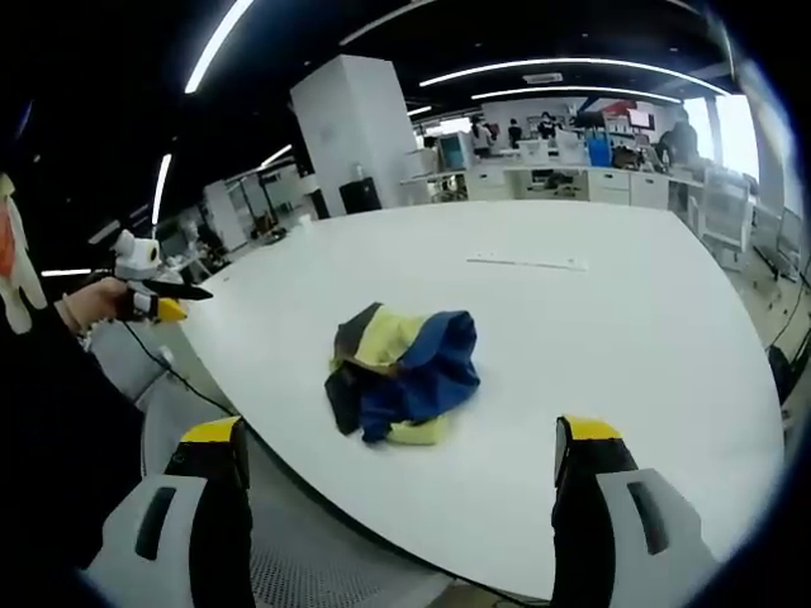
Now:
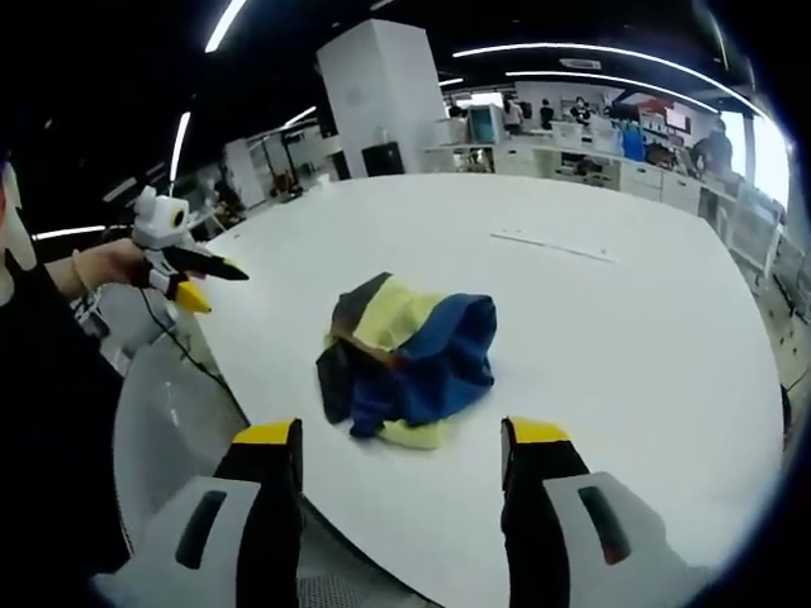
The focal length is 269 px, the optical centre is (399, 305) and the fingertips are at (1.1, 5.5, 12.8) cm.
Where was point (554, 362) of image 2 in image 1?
[531, 361]
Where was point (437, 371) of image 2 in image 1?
[429, 377]
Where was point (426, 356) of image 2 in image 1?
[419, 365]
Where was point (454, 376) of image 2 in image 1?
[444, 379]
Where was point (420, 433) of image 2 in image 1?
[422, 430]
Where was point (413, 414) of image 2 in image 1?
[415, 414]
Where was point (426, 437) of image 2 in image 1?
[427, 433]
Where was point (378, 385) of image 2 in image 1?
[382, 395]
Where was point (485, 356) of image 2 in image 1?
[469, 360]
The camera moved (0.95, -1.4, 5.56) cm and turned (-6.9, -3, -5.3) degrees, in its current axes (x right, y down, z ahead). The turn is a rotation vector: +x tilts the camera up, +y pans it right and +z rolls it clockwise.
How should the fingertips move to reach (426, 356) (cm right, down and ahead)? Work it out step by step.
Same point in image 1: (419, 365)
Lens distortion: small
With the camera's turn undone = (419, 365) rotated by (6.9, 3, 5.3) degrees = (429, 334)
Parallax in y = 334 - 356 = -22 px
Pixels from centre = 334 - 305 = 29 px
Depth = (focal length × move down - pixels from centre × move ahead) / parallax = (269 × (-1.4) - 29 × 5.56) / (-22) = (-376.6 - 161.24) / (-22) = -537.84 / (-22) = 24.4 cm
Right of the camera ≈ 2.5 cm
Down from the camera ≈ 4.8 cm
From the fingertips = (right, down, depth) - fingertips = (2.5, 4.8, 24.4) - (1.1, 5.5, 12.8) = (1.4, -0.7, 11.6) cm
Between the fingers? no
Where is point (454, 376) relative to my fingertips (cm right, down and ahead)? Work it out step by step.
Same point in image 1: (444, 379)
Lens distortion: small
With the camera's turn undone = (444, 379) rotated by (6.9, 3, 5.3) degrees = (452, 350)
Parallax in y = 350 - 376 = -26 px
Pixels from centre = 350 - 305 = 45 px
Depth = (focal length × move down - pixels from centre × move ahead) / parallax = (269 × (-1.4) - 45 × 5.56) / (-26) = (-376.6 - 250.2) / (-26) = -626.8 / (-26) = 24.1 cm
Right of the camera ≈ 5.1 cm
Down from the camera ≈ 6.7 cm
From the fingertips = (right, down, depth) - fingertips = (5.1, 6.7, 24.1) - (1.1, 5.5, 12.8) = (4.0, 1.2, 11.3) cm
Between the fingers? no
